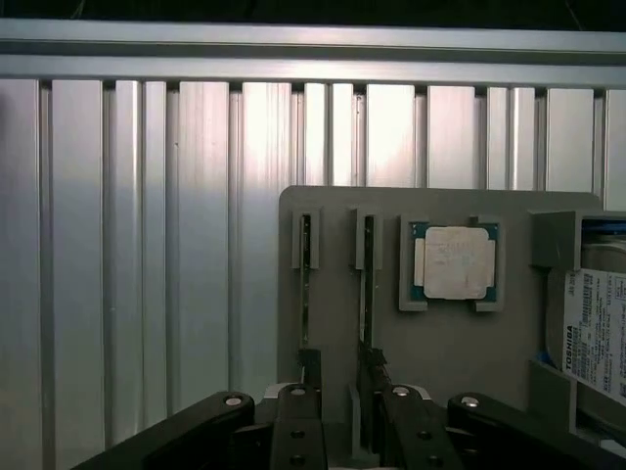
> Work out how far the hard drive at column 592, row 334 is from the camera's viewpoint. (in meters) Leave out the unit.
0.197
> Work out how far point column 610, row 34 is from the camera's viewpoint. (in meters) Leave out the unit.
0.249
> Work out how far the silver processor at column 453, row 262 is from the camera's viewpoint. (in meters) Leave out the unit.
0.227
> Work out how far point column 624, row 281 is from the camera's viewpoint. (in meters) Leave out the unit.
0.178
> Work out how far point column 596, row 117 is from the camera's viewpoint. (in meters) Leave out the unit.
0.253
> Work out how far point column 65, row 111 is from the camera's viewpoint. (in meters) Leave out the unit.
0.239
